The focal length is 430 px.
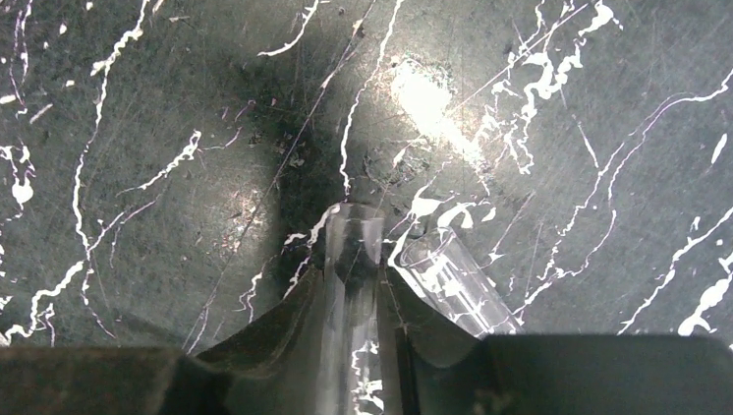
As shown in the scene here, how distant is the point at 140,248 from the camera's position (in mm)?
142

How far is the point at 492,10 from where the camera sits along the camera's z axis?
0.437 feet

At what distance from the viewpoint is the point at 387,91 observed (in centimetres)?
13.7

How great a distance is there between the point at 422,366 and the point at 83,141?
12.8 cm

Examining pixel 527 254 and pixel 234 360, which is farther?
pixel 527 254

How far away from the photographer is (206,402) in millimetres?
43

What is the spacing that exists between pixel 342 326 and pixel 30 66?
12.3cm

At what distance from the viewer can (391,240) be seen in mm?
151

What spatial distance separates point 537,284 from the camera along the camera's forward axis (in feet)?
0.53

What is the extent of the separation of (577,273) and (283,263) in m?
0.11

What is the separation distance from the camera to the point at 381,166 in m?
0.14

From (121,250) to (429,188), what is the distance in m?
0.11

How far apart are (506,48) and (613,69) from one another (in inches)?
1.49

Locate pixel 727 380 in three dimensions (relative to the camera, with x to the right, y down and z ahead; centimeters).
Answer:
(2.7, 1.3, 3.2)

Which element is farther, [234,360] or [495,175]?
[495,175]

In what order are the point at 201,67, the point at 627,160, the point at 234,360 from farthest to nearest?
1. the point at 627,160
2. the point at 201,67
3. the point at 234,360

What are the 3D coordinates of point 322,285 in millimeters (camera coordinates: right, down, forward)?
(-14, 25, 138)

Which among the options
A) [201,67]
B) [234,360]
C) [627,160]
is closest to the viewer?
[234,360]

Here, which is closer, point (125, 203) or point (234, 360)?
point (234, 360)

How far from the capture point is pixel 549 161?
149mm

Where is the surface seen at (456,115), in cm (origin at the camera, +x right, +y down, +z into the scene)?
(2.9, -3.0, 14.1)

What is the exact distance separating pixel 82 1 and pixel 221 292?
99mm

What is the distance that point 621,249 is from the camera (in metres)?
0.16
